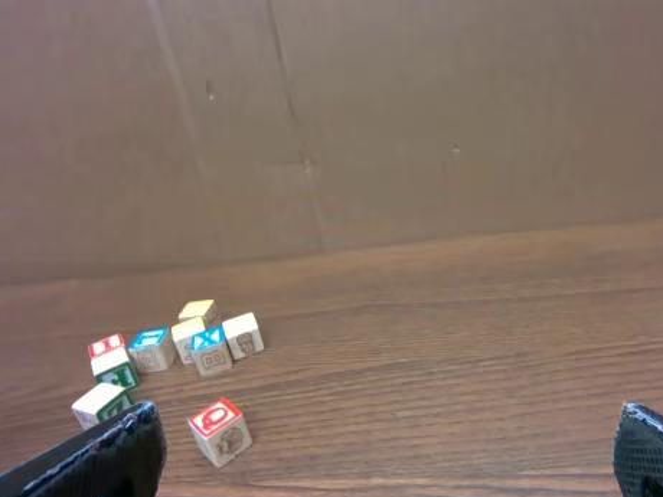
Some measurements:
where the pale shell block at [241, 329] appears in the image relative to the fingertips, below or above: Above
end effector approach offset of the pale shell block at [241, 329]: 30.5 cm
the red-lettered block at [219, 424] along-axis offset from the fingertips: 18.0 cm
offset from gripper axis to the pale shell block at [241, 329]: Left by 14.1 cm, down by 17.7 cm
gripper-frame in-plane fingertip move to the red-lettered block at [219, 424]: Left by 12.0 cm, down by 17.6 cm
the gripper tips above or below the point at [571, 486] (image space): Above
